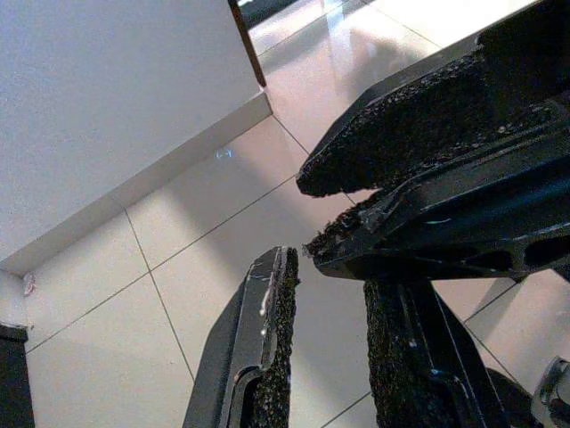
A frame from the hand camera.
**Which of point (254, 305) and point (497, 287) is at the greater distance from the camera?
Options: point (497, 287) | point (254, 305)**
point (497, 287)

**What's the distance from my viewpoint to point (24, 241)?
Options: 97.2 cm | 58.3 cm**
97.2 cm

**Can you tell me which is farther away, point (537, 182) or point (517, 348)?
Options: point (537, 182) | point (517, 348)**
point (517, 348)

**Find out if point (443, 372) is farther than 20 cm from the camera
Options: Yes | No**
No

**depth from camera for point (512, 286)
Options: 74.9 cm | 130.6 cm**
74.9 cm

